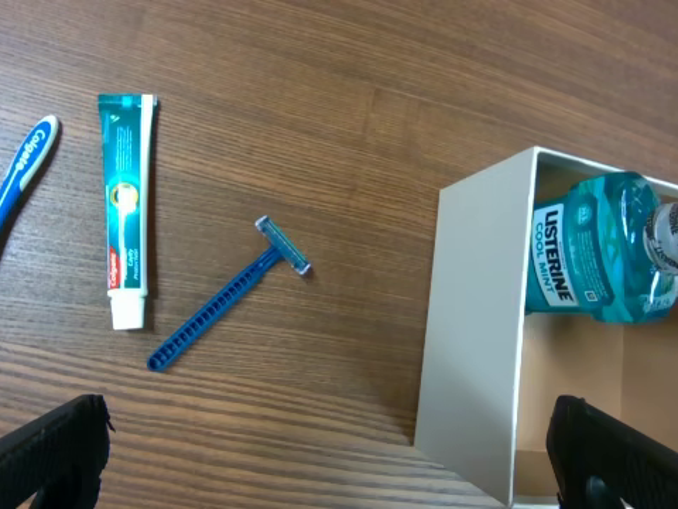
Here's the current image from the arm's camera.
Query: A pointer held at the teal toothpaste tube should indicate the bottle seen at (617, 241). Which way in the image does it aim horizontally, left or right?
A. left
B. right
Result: B
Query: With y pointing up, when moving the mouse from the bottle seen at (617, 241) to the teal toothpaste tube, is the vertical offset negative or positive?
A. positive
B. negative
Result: A
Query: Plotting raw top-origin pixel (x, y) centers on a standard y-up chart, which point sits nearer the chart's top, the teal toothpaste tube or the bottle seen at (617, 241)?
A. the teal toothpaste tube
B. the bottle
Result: B
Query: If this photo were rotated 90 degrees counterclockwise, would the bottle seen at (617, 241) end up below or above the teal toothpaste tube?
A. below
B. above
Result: B
